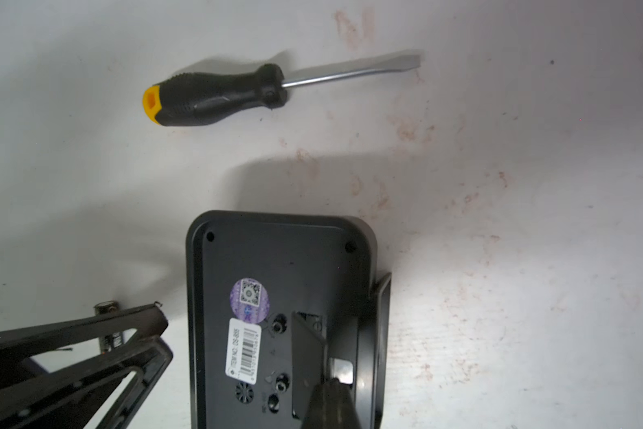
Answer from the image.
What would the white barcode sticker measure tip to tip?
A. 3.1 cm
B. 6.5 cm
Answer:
A
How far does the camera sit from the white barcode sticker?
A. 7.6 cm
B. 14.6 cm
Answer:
B
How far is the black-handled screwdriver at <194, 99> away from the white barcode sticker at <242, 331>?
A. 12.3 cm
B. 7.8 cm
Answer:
A
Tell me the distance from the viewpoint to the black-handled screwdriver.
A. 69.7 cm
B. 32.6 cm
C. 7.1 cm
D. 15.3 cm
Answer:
D
